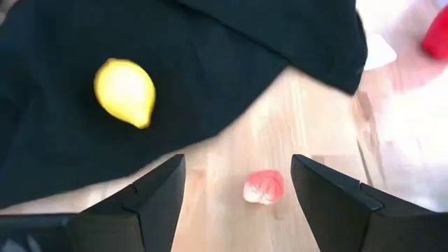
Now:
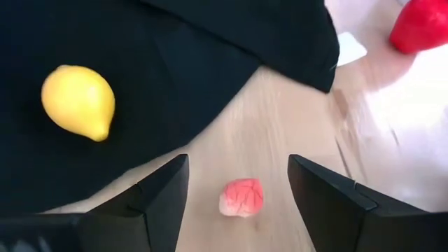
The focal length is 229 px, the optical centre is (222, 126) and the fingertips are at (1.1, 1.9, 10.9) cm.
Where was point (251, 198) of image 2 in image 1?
[272, 188]
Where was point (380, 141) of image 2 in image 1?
[401, 145]
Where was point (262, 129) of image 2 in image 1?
[286, 125]
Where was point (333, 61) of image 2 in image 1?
[360, 64]
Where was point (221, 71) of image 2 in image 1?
[250, 70]
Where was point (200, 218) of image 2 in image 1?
[226, 203]
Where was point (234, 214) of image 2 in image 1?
[257, 201]
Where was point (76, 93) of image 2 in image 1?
[124, 85]
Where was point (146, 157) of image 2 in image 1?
[180, 144]
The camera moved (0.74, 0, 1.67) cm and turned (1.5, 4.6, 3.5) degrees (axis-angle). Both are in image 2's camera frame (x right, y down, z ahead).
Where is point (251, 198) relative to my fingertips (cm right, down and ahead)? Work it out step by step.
Match in image 1: (272, 188)
Lens distortion: small
With the camera's turn undone = (272, 188) rotated by (-1.5, -4.6, -3.5) degrees = (257, 191)
Disparity in y = 191 − 198 = -7 px, too small to triangulate
Estimated depth ≈ 14.5 cm
Right of the camera = (x − centre x) × depth ÷ focal length = (251 − 222) × 14.5 ÷ 229 = 1.8 cm
Down from the camera = (y − centre y) × depth ÷ focal length = (198 − 126) × 14.5 ÷ 229 = 4.6 cm
From the fingertips = (right, down, depth) − fingertips = (1.8, 4.6, 14.5) − (1.1, 1.9, 10.9) = (0.7, 2.7, 3.6) cm
Is that point where the fingertips would close? no
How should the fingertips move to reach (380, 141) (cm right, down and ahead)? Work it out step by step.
Match in image 1: (401, 145)
Lens distortion: small
With the camera's turn undone = (401, 145) rotated by (-1.5, -4.6, -3.5) degrees = (374, 140)
Disparity in x = 374 − 380 = -6 px, too small to triangulate
Estimated depth ≈ 19.4 cm
Right of the camera ≈ 13.6 cm
Down from the camera ≈ 1.3 cm
From the fingertips = (right, down, depth) − fingertips = (13.6, 1.3, 19.4) − (1.1, 1.9, 10.9) = (12.5, -0.6, 8.5) cm
Is that point where the fingertips would close? no
